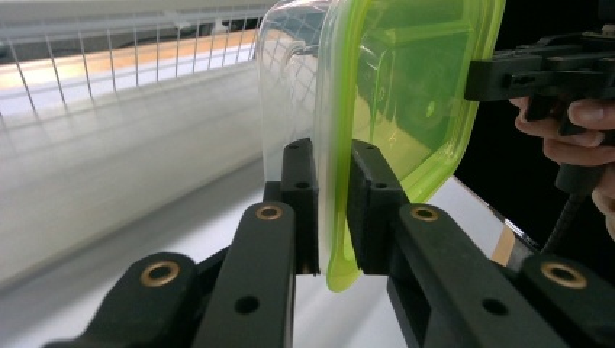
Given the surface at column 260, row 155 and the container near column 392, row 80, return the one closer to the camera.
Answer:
The container near column 392, row 80
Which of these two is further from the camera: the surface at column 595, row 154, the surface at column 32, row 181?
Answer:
The surface at column 32, row 181
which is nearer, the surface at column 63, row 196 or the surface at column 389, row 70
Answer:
The surface at column 389, row 70
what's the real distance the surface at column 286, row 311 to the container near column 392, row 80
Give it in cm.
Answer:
Roughly 15.1 cm
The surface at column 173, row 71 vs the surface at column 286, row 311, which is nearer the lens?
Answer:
The surface at column 286, row 311
